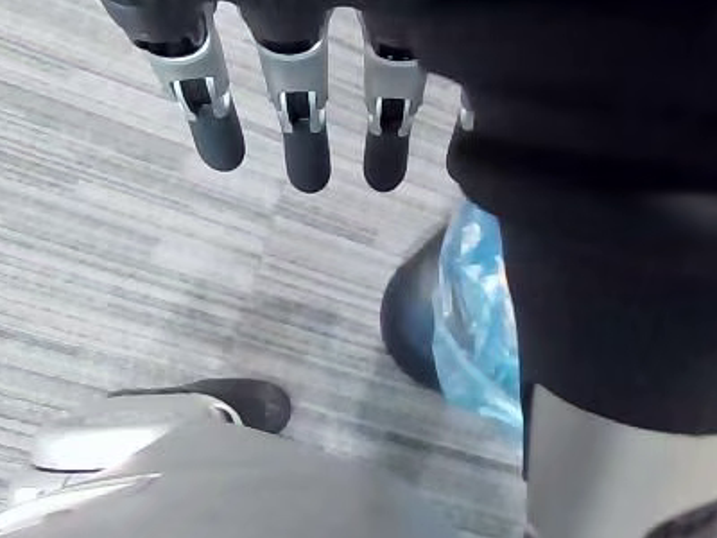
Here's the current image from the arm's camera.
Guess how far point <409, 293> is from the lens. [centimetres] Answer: 58.9 centimetres.
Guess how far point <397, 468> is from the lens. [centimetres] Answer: 58.9 centimetres.
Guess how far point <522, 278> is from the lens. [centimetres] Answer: 6.7 centimetres.
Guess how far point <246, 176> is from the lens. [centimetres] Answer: 60.0 centimetres.
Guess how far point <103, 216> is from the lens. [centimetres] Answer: 56.5 centimetres.
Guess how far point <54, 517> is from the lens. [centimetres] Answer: 18.1 centimetres.
